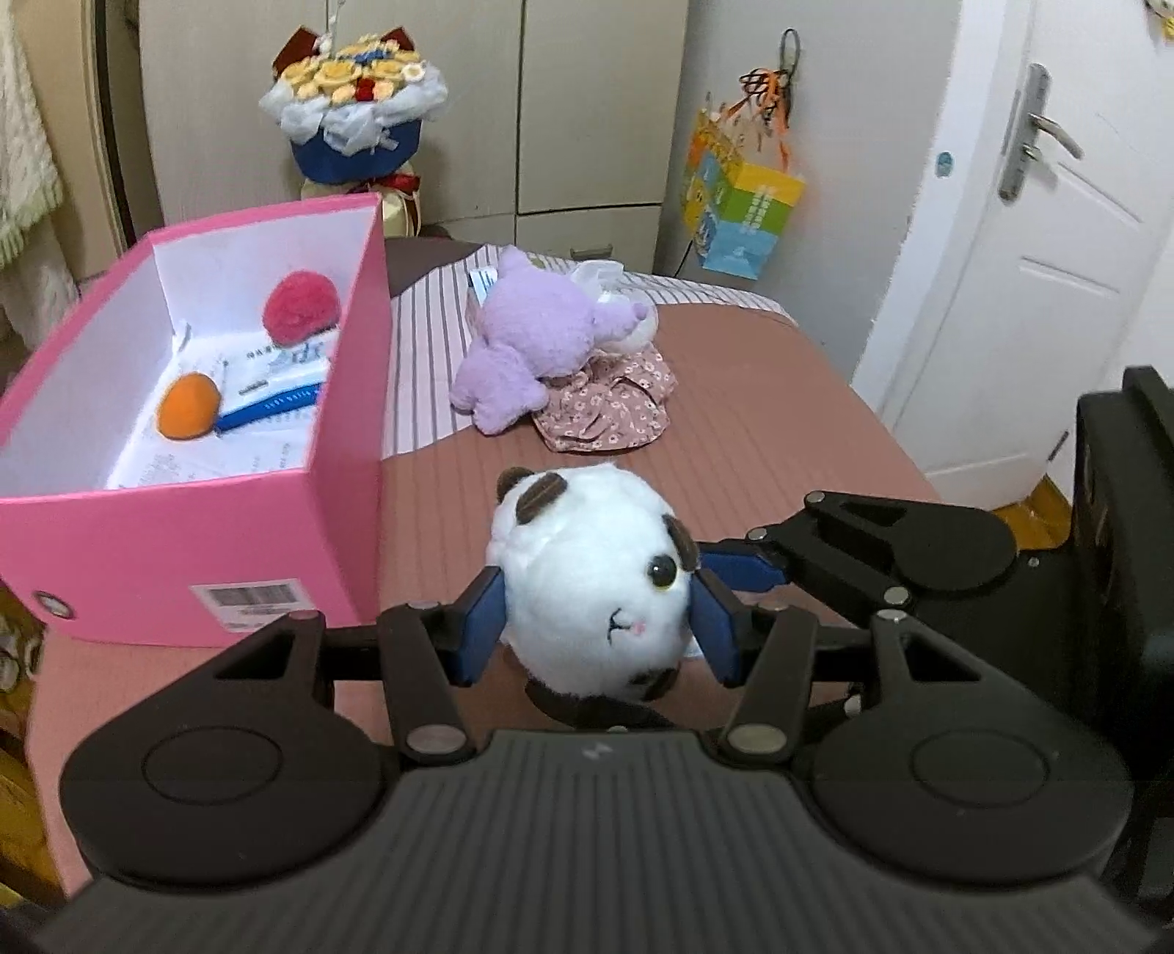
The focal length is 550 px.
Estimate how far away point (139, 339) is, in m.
0.298
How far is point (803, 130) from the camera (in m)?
0.705
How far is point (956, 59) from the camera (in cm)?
41.2
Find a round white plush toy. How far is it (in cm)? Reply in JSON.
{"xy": [596, 561], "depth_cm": 14.7}
